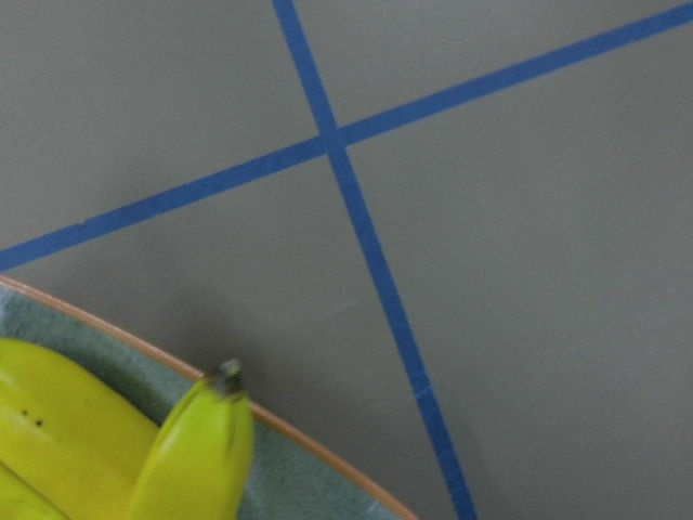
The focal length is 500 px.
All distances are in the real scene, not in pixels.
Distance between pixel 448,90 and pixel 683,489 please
It comes to 24.9 cm.
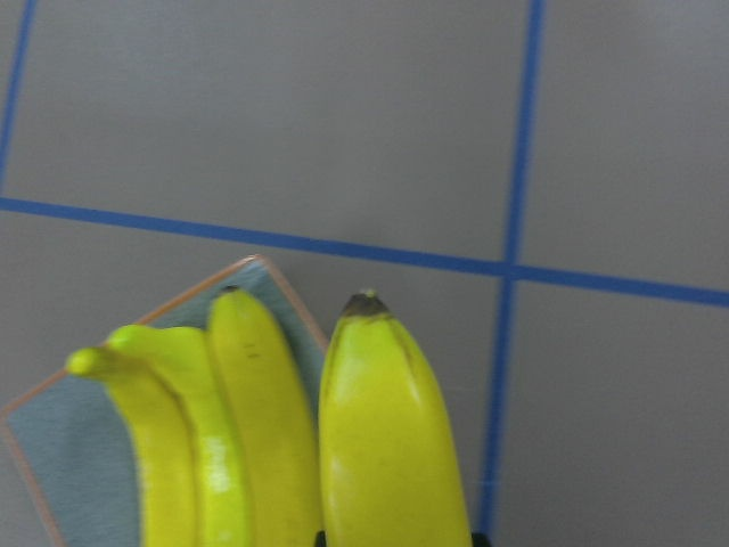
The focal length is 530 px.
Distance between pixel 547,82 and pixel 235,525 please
It comes to 34.5 cm.
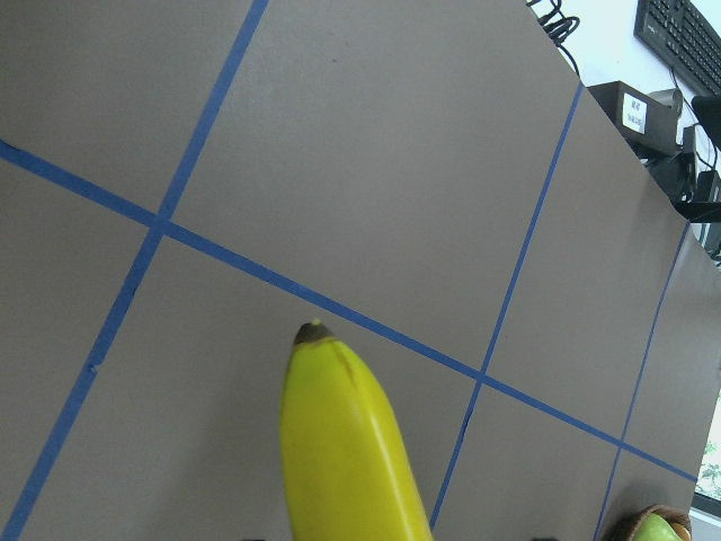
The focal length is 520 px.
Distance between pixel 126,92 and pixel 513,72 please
It comes to 41.4 cm.
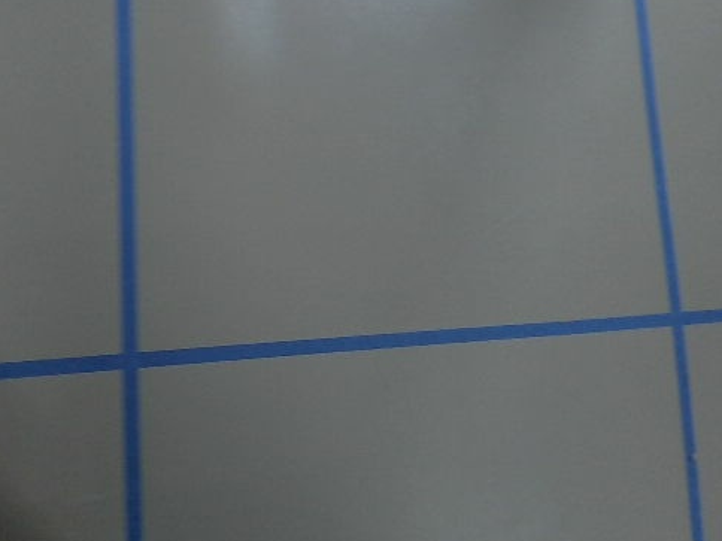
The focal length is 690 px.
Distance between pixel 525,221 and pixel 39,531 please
It comes to 38.4 cm.
